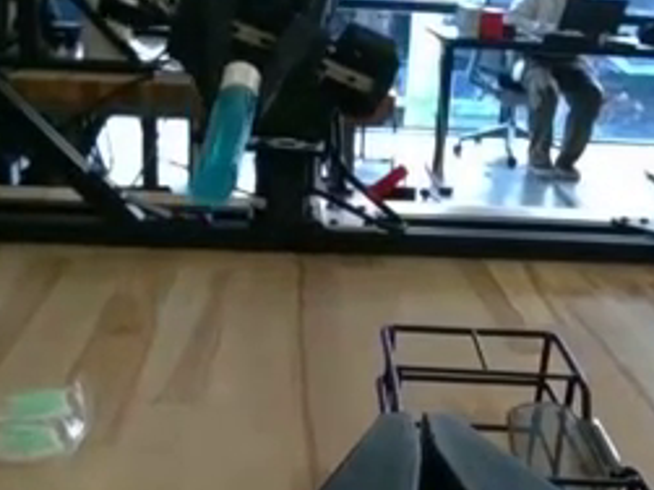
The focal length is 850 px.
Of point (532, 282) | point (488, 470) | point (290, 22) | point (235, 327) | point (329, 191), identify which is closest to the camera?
point (488, 470)

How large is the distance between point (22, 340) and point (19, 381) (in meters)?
0.060

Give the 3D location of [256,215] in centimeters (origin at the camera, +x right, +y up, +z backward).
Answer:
(-6.1, 2.5, -75.0)

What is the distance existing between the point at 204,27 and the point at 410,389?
0.244 m

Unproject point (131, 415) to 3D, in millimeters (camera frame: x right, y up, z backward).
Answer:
(-108, -95, -466)

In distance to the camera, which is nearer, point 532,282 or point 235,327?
point 235,327

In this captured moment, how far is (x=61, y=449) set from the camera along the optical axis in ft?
1.411

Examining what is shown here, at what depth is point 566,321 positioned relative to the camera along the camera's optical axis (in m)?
0.619

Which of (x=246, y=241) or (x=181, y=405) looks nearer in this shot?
(x=181, y=405)

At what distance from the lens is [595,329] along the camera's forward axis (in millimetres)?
611

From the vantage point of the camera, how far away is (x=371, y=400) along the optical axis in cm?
49.3

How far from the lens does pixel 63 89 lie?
1.738 meters

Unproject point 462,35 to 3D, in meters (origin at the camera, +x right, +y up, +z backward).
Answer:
(0.653, 1.000, -4.119)

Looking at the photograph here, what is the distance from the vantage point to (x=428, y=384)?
517mm

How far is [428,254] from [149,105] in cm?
113.5

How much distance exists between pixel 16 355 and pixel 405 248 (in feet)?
1.152

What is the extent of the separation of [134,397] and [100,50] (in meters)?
1.641

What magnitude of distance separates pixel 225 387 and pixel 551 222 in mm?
429

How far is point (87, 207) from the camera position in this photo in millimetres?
768

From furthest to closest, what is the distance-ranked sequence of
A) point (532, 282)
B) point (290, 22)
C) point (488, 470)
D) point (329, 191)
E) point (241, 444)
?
point (329, 191) > point (532, 282) > point (290, 22) > point (241, 444) > point (488, 470)

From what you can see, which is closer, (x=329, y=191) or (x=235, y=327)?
(x=235, y=327)

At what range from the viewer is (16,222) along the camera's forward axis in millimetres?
739

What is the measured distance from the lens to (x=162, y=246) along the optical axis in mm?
740
